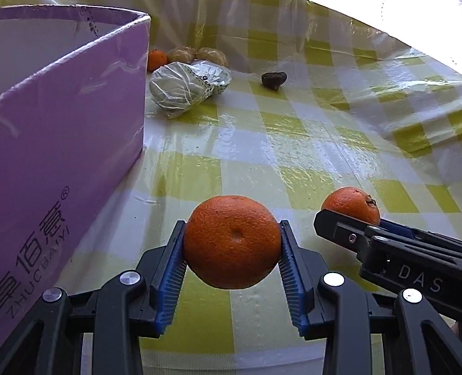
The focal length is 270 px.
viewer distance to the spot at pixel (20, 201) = 77 mm
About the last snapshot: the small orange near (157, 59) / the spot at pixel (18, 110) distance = 343 mm
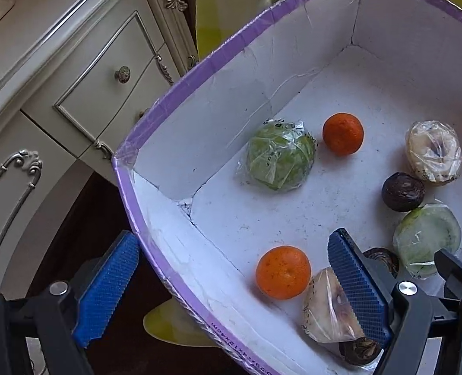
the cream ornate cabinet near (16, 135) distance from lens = 276 mm
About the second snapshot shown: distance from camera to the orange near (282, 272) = 182 mm
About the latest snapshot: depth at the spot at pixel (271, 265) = 187 mm
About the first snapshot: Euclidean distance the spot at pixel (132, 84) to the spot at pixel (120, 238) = 101 mm
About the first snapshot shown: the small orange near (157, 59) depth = 357 mm
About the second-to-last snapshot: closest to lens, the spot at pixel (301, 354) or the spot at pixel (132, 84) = The spot at pixel (301, 354)
